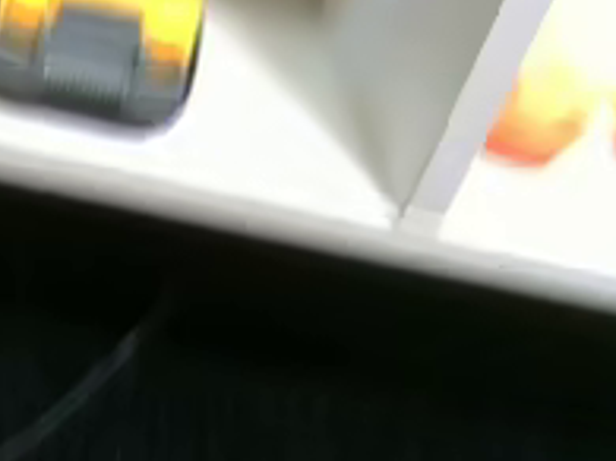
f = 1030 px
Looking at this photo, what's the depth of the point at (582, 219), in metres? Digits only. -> 0.348
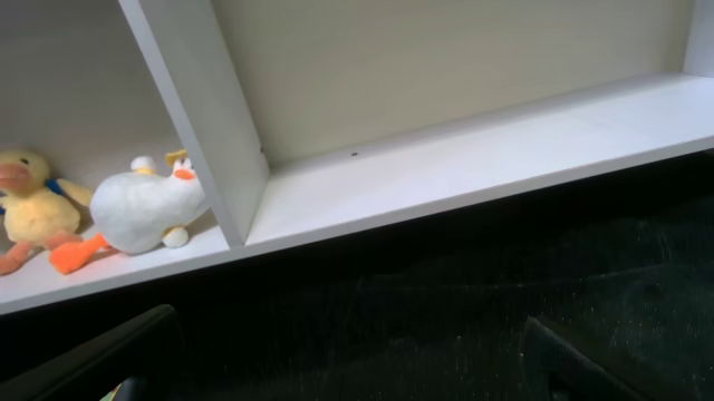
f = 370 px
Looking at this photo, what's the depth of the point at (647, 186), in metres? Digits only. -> 0.415
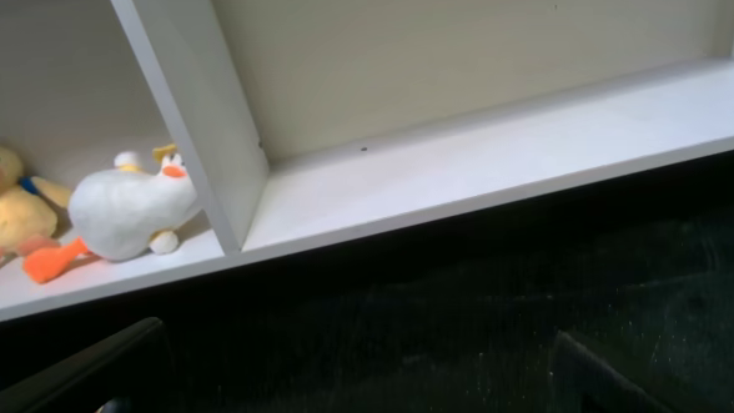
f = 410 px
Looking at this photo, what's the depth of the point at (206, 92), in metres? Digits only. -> 0.323
